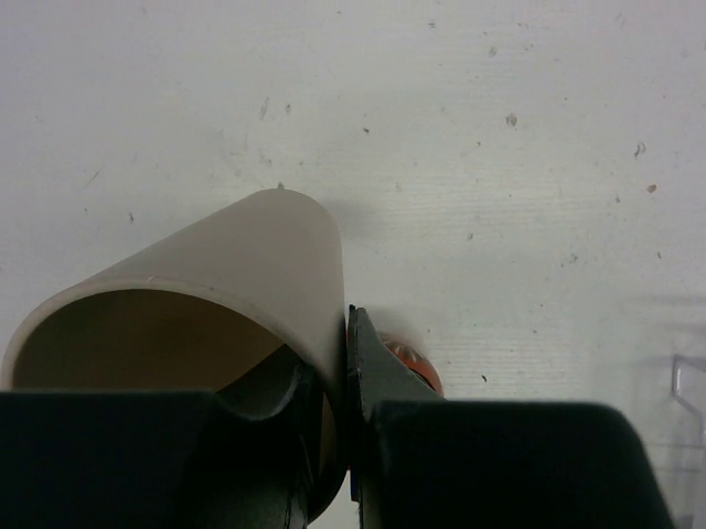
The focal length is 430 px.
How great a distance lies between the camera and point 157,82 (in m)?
0.29

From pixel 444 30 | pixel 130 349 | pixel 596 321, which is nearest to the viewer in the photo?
pixel 130 349

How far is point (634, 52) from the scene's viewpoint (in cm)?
28.3

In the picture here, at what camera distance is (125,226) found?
0.987 feet

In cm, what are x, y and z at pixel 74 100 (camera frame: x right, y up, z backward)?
(-19.5, 11.4, -29.1)

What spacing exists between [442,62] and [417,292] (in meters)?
0.16

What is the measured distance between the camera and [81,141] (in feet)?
0.96

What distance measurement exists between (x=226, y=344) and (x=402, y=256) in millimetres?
167

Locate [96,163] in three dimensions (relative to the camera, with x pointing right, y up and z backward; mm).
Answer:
(-183, 73, -296)

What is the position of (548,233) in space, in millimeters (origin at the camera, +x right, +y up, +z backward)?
(131, 24, -298)

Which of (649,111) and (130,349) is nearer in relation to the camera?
(130,349)

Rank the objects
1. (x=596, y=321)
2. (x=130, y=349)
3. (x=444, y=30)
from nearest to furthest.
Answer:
(x=130, y=349) < (x=444, y=30) < (x=596, y=321)

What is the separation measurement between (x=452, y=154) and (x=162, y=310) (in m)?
0.21

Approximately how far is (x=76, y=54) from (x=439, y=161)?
256mm

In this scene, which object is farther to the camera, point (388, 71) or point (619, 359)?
point (619, 359)

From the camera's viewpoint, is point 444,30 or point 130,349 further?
point 444,30

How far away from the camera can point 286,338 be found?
9.5 cm

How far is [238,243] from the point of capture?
12.8cm

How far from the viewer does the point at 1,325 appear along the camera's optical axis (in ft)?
1.02

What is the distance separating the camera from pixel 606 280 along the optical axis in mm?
301

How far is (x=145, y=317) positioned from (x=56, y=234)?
0.22 metres

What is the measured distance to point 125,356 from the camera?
0.14 metres

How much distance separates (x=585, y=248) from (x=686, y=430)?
158 millimetres
